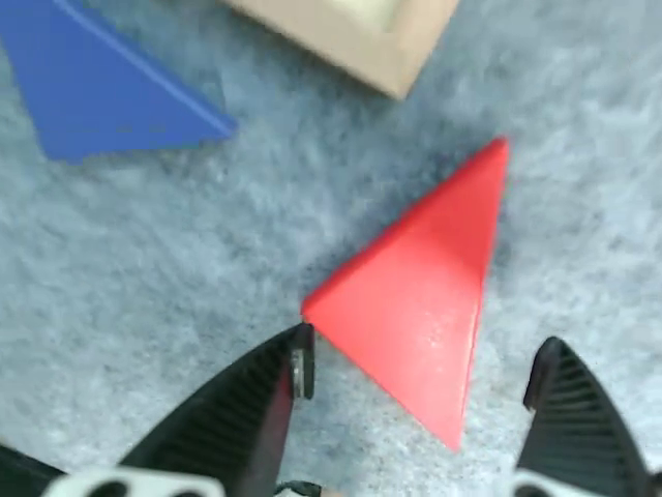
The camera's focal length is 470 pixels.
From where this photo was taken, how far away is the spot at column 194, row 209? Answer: 0.124m
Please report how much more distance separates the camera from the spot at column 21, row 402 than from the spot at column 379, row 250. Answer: 0.035m
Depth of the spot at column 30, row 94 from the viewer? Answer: 0.105m
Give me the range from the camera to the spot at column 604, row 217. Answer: 0.122m
